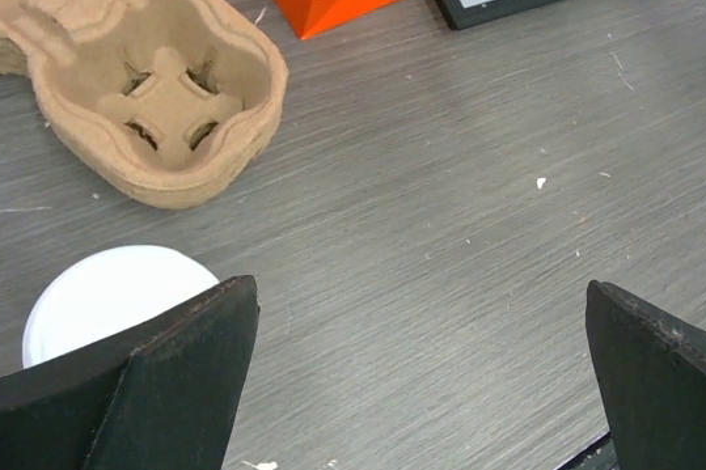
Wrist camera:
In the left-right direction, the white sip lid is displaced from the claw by 138 mm to the left.
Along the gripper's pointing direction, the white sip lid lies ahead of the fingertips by 66 mm.
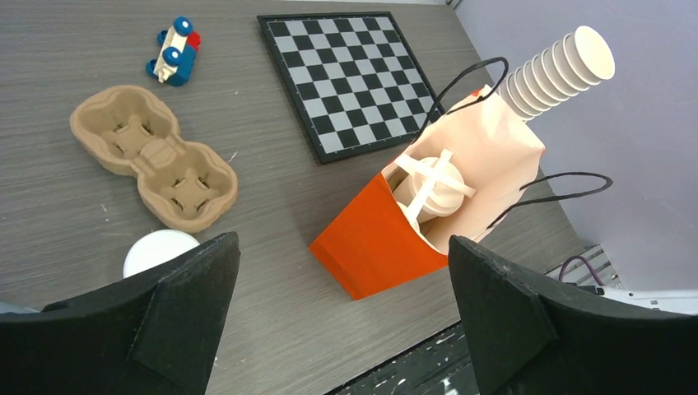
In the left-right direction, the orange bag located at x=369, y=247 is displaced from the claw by 27 mm to the right.
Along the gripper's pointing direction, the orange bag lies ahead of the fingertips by 140 mm.
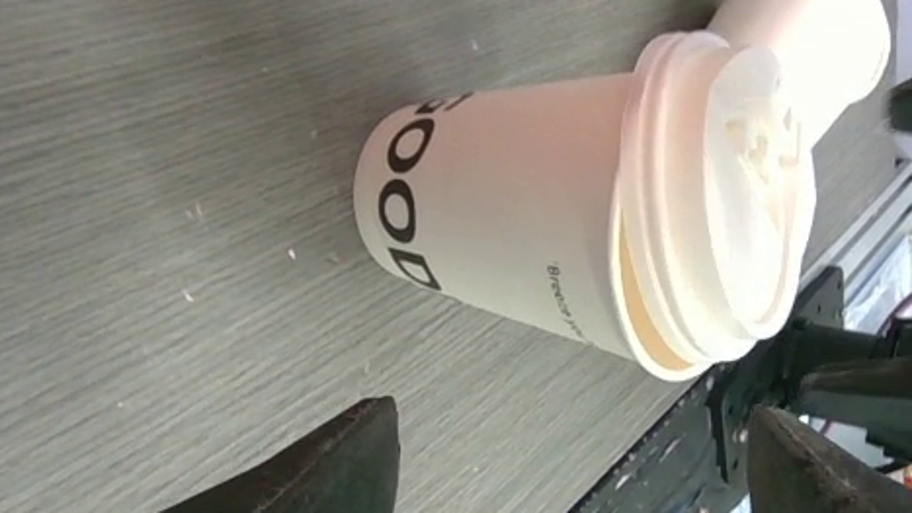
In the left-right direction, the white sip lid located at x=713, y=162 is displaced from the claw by 34 mm to the right.
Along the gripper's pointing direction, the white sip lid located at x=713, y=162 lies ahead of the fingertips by 78 mm.
